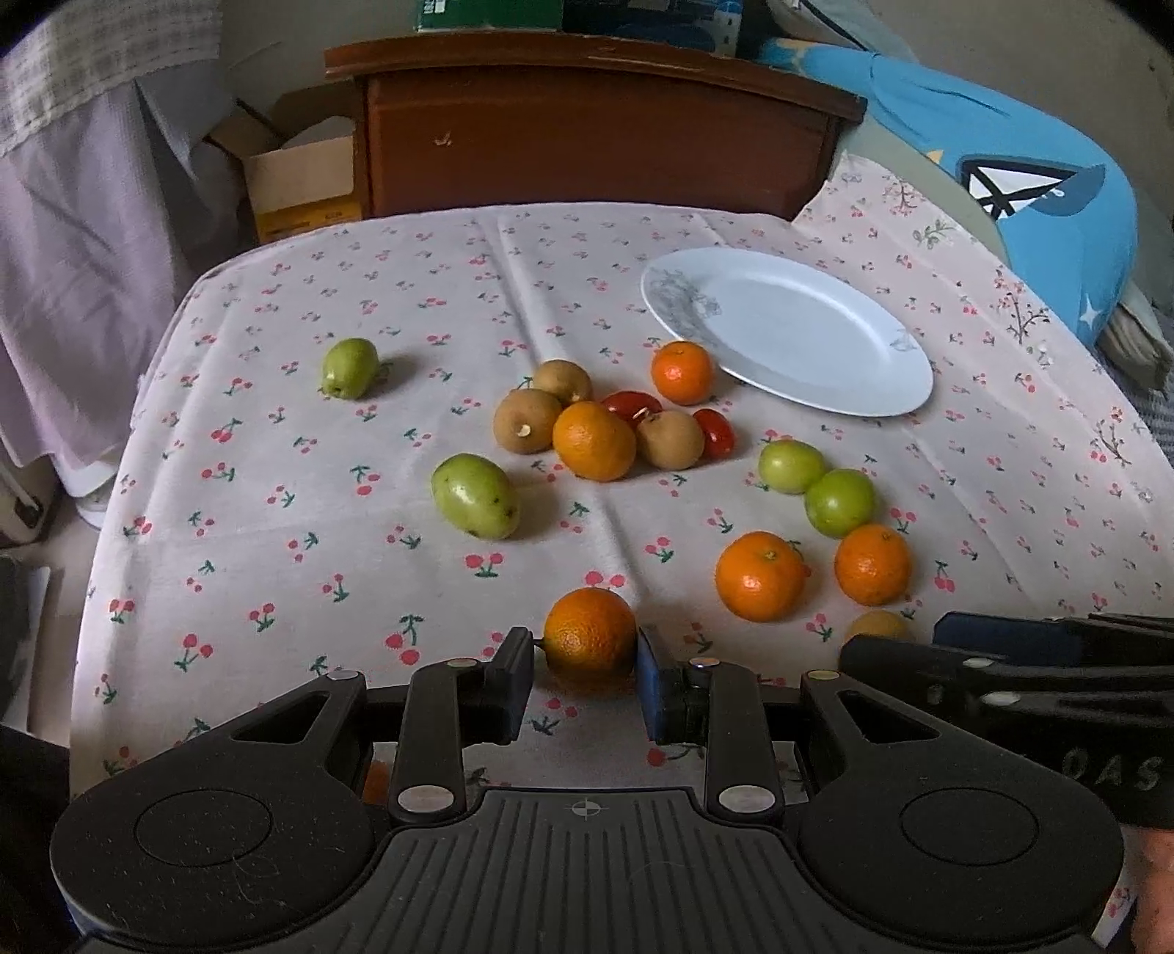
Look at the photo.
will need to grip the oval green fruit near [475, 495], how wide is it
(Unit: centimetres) About 3.6 centimetres.
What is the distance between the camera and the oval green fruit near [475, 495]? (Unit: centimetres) Roughly 18.9 centimetres.
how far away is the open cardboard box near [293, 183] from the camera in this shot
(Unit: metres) Estimated at 0.439 metres.
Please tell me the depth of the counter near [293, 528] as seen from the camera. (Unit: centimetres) The camera is 19.4 centimetres from the counter near [293, 528].
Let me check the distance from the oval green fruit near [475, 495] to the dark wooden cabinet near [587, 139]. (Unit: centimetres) Straight line: 37.4 centimetres.
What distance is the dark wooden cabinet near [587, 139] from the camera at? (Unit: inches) About 15.5 inches from the camera.
